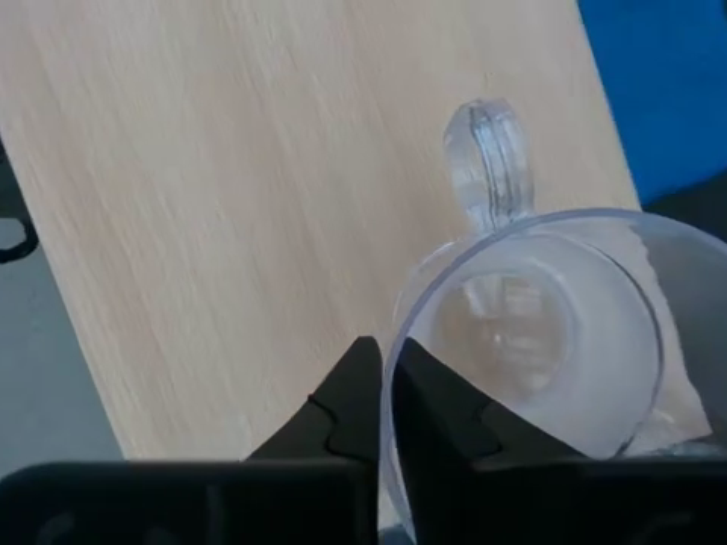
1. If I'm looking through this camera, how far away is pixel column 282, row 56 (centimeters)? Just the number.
15.4
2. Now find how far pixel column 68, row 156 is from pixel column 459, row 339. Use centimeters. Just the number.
14.1
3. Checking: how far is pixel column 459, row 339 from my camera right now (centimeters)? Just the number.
15.2
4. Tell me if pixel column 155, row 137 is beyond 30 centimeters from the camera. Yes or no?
no
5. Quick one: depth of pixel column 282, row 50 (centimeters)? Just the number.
15.4
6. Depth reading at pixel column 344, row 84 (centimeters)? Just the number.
15.4
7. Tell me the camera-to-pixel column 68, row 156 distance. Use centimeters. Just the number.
15.9
